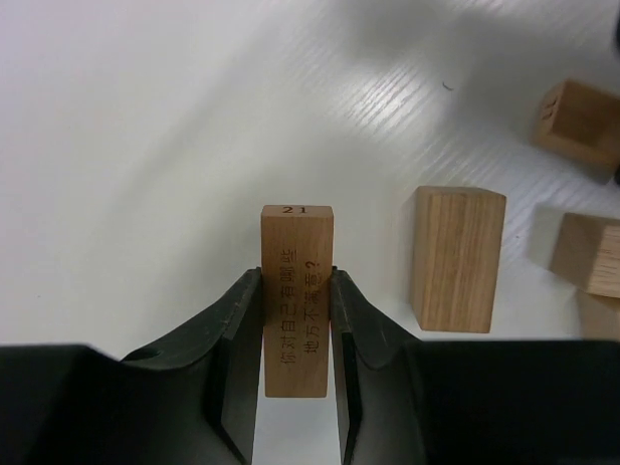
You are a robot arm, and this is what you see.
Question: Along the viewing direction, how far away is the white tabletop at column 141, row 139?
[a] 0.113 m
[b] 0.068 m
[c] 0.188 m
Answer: c

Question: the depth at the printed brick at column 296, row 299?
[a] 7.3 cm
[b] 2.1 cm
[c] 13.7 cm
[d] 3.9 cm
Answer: c

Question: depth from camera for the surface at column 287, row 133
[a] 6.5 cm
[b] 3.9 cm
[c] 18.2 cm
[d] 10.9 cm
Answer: c

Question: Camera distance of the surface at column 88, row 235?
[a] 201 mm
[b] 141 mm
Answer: a

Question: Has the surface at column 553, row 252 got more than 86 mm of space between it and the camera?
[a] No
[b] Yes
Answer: b

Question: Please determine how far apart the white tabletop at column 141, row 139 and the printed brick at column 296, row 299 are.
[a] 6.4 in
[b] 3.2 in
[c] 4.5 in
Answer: c

